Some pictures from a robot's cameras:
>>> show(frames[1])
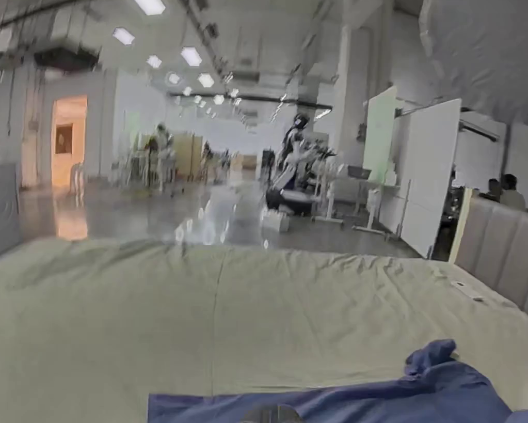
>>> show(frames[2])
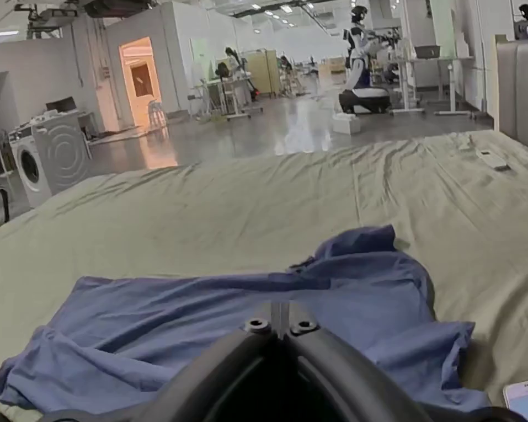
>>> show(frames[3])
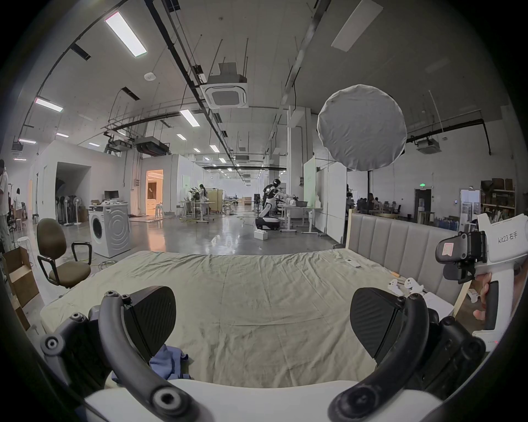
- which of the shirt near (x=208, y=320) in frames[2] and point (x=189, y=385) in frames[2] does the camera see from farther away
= shirt near (x=208, y=320) in frames[2]
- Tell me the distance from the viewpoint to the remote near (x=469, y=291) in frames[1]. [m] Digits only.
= 0.91
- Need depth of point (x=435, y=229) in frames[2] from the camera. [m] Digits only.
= 0.55
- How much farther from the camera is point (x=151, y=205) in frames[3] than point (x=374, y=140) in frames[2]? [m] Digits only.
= 3.34
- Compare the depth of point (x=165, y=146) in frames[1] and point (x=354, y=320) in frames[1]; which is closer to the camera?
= point (x=354, y=320) in frames[1]
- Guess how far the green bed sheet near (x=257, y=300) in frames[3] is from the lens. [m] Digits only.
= 0.66
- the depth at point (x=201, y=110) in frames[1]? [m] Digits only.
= 7.36
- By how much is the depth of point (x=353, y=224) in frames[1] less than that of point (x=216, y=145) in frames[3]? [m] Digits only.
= 2.92
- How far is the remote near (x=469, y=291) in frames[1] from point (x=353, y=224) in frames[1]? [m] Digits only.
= 3.51
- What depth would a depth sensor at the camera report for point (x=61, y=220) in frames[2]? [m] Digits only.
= 0.97
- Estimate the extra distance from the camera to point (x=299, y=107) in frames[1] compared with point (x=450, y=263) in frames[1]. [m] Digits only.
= 6.22
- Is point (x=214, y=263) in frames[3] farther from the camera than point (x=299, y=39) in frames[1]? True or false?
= false
